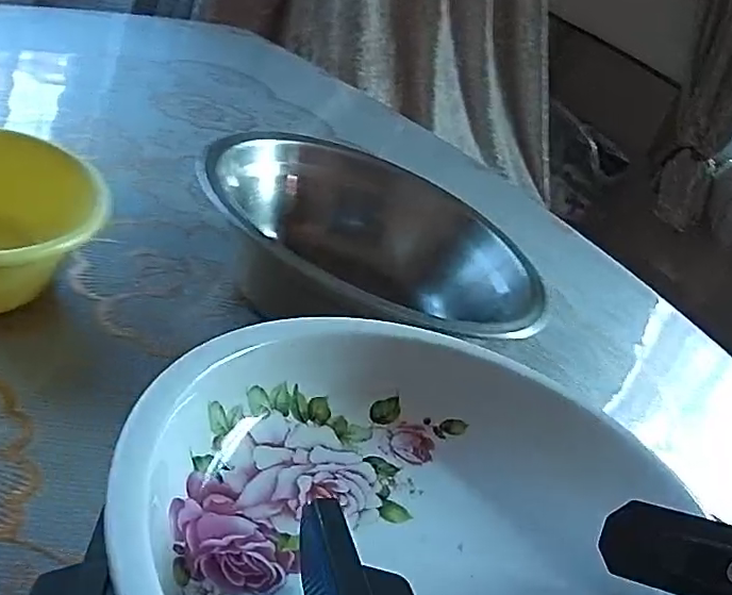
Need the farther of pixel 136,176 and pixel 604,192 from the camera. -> pixel 604,192
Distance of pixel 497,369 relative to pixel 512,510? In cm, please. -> 4.0
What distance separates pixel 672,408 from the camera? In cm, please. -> 41.0
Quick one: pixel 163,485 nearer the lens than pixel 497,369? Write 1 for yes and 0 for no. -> 1
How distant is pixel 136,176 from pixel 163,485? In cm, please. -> 29.0
